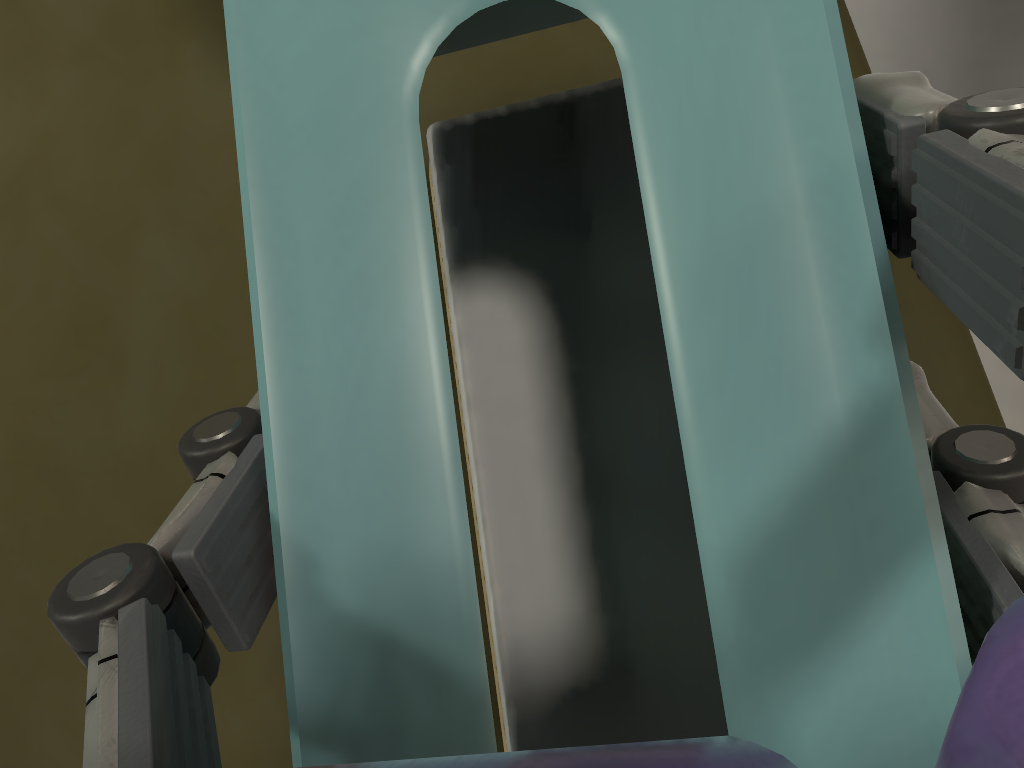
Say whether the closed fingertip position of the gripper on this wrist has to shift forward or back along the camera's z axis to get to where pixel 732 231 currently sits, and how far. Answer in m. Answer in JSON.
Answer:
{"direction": "back", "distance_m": 0.038}

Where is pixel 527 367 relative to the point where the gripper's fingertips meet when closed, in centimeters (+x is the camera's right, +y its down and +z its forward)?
(-0.9, -0.1, 6.8)

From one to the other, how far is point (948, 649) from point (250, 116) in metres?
0.126

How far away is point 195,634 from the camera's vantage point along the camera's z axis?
0.110m

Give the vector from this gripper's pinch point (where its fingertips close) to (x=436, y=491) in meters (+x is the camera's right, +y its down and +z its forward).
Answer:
(-0.024, 0.020, -0.033)

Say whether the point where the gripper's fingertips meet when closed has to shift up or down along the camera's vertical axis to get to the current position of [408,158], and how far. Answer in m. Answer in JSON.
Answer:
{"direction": "up", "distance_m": 0.031}

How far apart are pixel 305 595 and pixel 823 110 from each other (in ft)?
0.333

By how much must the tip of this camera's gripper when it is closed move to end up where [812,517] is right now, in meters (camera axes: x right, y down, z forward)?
(0.026, 0.022, -0.044)

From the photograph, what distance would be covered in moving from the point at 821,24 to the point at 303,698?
0.121 meters

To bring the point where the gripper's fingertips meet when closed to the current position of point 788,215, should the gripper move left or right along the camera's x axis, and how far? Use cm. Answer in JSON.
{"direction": "right", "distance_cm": 2.5}

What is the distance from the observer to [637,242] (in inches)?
8.32

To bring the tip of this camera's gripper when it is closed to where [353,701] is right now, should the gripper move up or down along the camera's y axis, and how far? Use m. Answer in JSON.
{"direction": "down", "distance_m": 0.050}

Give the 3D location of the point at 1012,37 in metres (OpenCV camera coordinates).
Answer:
(0.426, -0.295, 0.662)

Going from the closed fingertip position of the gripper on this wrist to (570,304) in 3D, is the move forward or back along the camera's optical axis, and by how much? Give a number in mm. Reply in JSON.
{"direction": "forward", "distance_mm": 67}

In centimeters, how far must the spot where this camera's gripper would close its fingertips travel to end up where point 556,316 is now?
6.9

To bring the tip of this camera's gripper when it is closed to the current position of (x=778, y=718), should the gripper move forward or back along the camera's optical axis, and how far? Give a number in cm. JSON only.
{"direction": "back", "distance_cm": 4.5}

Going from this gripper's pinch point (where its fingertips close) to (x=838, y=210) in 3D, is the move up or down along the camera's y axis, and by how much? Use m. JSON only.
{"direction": "up", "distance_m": 0.019}

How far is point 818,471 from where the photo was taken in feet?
0.338

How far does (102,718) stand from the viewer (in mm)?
83

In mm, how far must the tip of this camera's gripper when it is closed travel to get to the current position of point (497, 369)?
72
